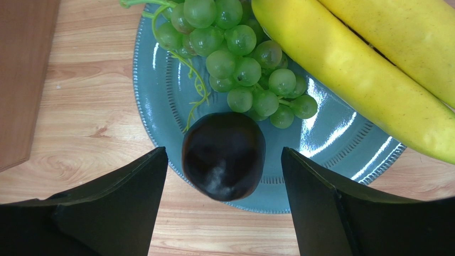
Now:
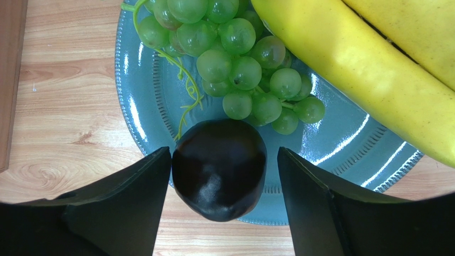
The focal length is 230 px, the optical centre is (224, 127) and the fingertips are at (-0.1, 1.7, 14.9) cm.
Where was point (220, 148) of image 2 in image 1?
[224, 135]
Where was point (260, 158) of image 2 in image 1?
[259, 147]
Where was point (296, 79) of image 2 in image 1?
[291, 78]
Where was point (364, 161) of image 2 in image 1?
[354, 154]
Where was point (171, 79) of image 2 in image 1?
[181, 79]
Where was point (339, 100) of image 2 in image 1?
[330, 99]
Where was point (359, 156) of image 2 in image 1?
[349, 150]
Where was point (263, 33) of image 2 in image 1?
[263, 38]
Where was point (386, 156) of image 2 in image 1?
[374, 149]
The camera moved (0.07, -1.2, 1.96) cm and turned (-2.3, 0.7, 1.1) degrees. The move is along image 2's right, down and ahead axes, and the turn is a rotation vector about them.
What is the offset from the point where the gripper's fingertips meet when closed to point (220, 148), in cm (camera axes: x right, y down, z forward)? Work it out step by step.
Same point in image 1: (224, 135)
Lens distortion: small
Without the rotation = (224, 135) rotated by (2.3, -0.7, -1.1) degrees = (221, 126)
Parallax in y = 126 − 148 = -22 px
Pixels from centre = 126 − 127 = -1 px
Depth = (focal length × move down − pixels from centre × move ahead) ÷ parallax = (230 × (-1.2) − (-1) × 1.96) ÷ (-22) = (-276 − (-1.96)) ÷ (-22) = -274.04 ÷ (-22) = 12.5 cm
Right of the camera = (x − centre x) × depth ÷ focal length = (220 − 224) × 12.5 ÷ 230 = -0.2 cm
Down from the camera = (y − centre y) × depth ÷ focal length = (148 − 127) × 12.5 ÷ 230 = 1.1 cm
From the fingertips = (right, down, depth) − fingertips = (-0.2, 1.1, 12.5) − (-0.1, 1.7, 14.9) = (-0.1, -0.6, -2.4) cm
Is that point where the fingertips would close? no
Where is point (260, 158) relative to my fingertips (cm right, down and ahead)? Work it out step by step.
Same point in image 1: (259, 147)
Lens distortion: small
Without the rotation = (259, 147) rotated by (2.3, -0.7, -1.1) degrees = (256, 137)
Parallax in y = 137 − 158 = -21 px
Pixels from centre = 137 − 127 = 10 px
Depth = (focal length × move down − pixels from centre × move ahead) ÷ parallax = (230 × (-1.2) − 10 × 1.96) ÷ (-21) = (-276 − 19.6) ÷ (-21) = -295.6 ÷ (-21) = 14.1 cm
Right of the camera = (x − centre x) × depth ÷ focal length = (260 − 224) × 14.1 ÷ 230 = 2.2 cm
Down from the camera = (y − centre y) × depth ÷ focal length = (158 − 127) × 14.1 ÷ 230 = 1.9 cm
From the fingertips = (right, down, depth) − fingertips = (2.2, 1.9, 14.1) − (-0.1, 1.7, 14.9) = (2.3, 0.2, -0.8) cm
Is that point where the fingertips would close? maybe
